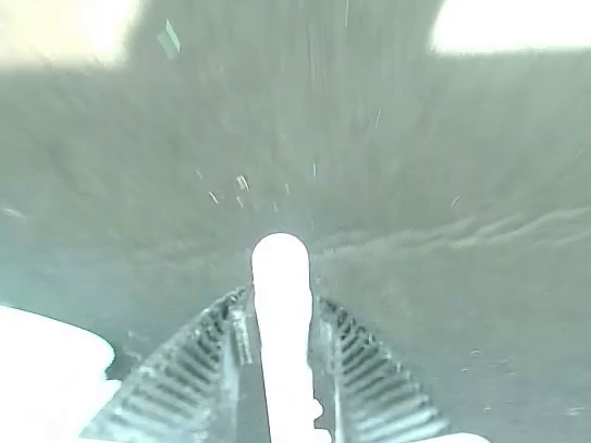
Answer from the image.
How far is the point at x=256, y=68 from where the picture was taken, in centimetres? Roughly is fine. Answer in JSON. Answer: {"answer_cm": 24}
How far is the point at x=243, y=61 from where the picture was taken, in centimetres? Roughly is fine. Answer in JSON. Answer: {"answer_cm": 24}
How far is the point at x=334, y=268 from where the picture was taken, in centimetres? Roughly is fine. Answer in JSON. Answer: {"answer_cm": 26}
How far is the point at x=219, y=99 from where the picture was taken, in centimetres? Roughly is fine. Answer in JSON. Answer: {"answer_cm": 24}
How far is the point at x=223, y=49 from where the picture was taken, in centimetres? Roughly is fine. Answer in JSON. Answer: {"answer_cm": 24}
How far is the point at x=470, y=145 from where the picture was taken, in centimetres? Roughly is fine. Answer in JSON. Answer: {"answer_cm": 24}
